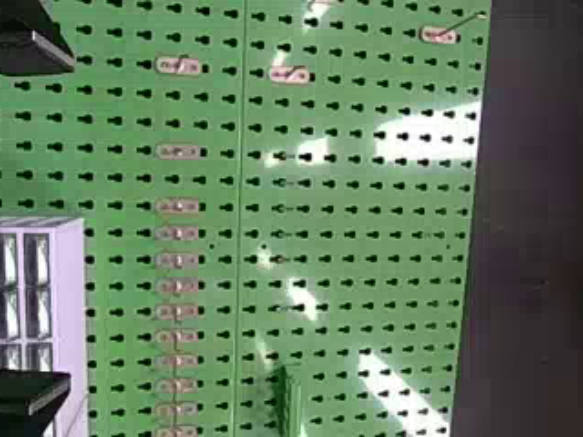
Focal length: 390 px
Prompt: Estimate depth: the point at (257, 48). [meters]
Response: Around 0.714 m.

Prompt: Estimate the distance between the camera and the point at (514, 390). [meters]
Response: Around 1.046 m.

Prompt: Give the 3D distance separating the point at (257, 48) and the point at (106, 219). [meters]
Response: Around 0.414 m.

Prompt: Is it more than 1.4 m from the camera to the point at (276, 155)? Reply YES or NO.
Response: NO.

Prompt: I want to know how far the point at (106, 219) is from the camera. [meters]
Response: Around 0.683 m.

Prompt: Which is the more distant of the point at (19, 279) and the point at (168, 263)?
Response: The point at (168, 263).

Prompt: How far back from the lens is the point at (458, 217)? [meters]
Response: Around 0.852 m.

